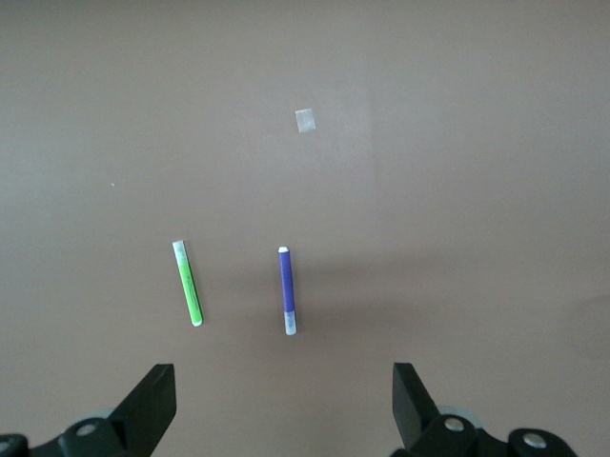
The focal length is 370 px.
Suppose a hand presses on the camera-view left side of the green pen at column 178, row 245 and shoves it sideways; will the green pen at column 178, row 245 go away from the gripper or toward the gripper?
toward the gripper
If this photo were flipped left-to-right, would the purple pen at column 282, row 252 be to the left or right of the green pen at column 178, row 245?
left
